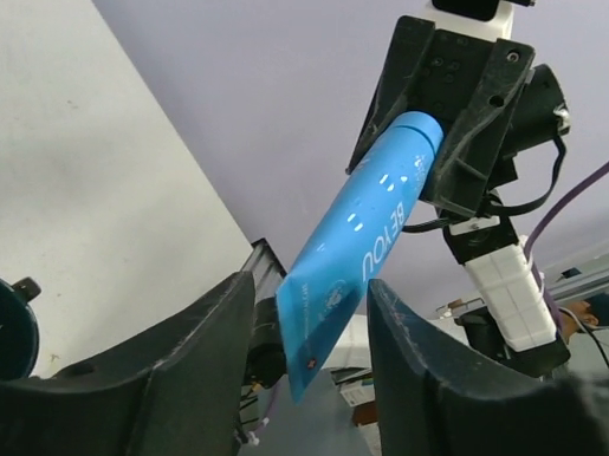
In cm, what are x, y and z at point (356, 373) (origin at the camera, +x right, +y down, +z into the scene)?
(9.9, 27.8, 87.8)

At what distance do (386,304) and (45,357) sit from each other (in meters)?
0.400

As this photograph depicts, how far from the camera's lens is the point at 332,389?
0.867 metres

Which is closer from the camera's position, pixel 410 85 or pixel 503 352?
pixel 410 85

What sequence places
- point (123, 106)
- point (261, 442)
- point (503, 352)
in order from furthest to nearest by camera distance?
point (123, 106) > point (261, 442) > point (503, 352)

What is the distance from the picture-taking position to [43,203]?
0.477 m

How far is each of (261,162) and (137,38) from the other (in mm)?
274

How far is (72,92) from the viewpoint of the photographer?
0.584m

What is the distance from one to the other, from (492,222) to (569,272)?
472 millimetres

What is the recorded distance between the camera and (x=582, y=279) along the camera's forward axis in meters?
0.713

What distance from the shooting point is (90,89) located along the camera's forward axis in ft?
2.018

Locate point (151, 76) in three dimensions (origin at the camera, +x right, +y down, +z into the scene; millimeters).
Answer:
(-248, -247, 766)

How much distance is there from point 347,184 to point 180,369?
0.361 feet

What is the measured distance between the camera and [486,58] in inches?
10.28

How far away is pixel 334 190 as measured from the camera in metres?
0.795

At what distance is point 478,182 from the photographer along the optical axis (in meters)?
0.254

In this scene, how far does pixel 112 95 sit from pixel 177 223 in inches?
7.84

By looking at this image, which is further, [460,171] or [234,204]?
[234,204]

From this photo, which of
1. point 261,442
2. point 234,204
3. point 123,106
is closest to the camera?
point 261,442

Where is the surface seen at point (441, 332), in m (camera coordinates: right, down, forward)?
(0.028, 0.022, 0.094)

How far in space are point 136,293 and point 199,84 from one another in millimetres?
379

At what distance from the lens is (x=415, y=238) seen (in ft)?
2.656

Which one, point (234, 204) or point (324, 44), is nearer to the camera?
point (324, 44)
